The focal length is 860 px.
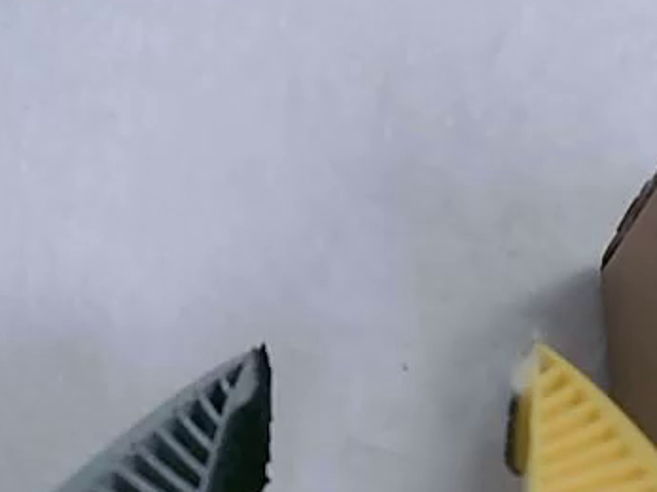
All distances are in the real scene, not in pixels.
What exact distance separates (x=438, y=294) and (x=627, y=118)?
0.220 feet

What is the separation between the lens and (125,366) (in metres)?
0.198

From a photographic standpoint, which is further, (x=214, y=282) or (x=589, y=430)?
(x=214, y=282)

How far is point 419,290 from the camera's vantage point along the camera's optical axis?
0.203m

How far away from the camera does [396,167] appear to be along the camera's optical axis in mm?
213

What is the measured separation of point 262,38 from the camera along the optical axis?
224mm

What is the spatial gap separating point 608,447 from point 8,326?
143 mm

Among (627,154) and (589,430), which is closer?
(589,430)

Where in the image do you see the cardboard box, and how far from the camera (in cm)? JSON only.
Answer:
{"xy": [642, 275], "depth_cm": 15.8}

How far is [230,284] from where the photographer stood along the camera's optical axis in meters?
0.204

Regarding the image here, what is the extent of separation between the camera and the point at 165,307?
0.664ft

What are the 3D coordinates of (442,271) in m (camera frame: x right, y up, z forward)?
(0.027, -0.006, 0.204)

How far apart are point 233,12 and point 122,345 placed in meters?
0.092

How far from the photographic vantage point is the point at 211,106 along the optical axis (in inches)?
8.59

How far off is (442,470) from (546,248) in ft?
0.190

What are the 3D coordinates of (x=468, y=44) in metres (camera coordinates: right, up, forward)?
(0.036, 0.052, 0.224)

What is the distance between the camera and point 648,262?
0.500ft
